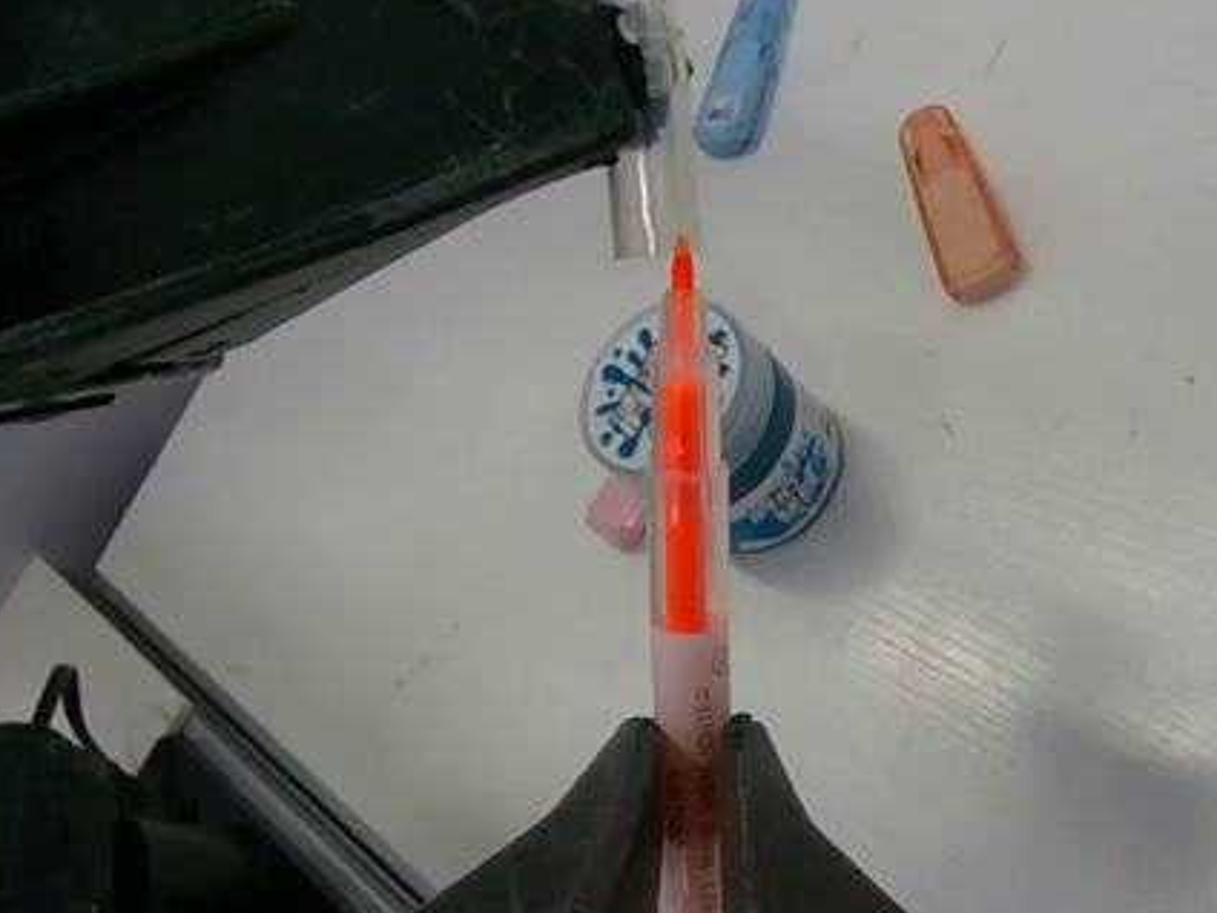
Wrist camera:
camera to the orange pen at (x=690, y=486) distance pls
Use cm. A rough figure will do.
That's 14 cm.
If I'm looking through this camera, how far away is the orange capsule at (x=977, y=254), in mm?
The camera is 380 mm from the orange capsule at (x=977, y=254).
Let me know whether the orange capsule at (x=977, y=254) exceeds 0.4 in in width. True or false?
True
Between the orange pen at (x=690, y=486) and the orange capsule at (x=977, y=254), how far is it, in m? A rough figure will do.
Just about 0.27 m.
